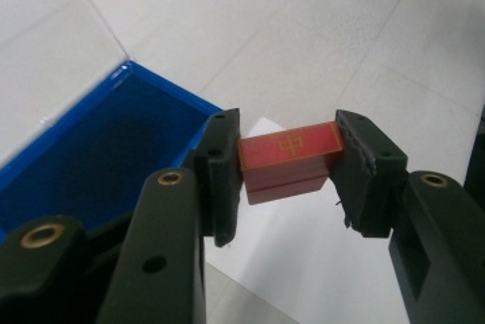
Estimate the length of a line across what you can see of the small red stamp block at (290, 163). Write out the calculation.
True size ≈ 3.5 cm
Opposite edges: (242, 173), (340, 153)
Size in the image = sqrt((340 - 242)^2 + (173 - 153)^2) = 100 px
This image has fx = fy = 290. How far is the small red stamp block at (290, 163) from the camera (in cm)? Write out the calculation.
Depth = focal length * true size / size in the image = 290 * 3.5 / 100 = 10.2 cm
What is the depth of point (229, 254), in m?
0.170
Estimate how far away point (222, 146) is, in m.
0.086
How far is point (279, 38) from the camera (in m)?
0.256
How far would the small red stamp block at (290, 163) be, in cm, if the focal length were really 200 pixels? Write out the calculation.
Depth = focal length * true size / size in the image = 200 * 3.5 / 100 = 7.0 cm
